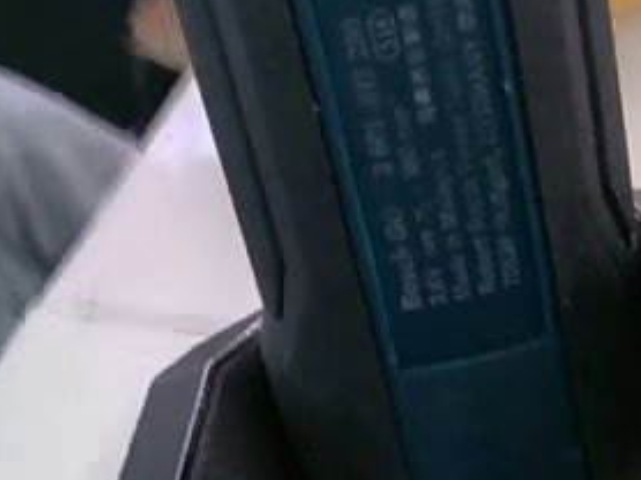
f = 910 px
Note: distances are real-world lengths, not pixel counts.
> How far do you reckon the spot at (151,405) is from the spot at (575,61)?
approximately 44 millimetres
> Checking: how far is the spot at (300,416) from the spot at (379,305)?
approximately 14 millimetres
> What's the camera depth reading for the spot at (379,305)?
approximately 68 millimetres
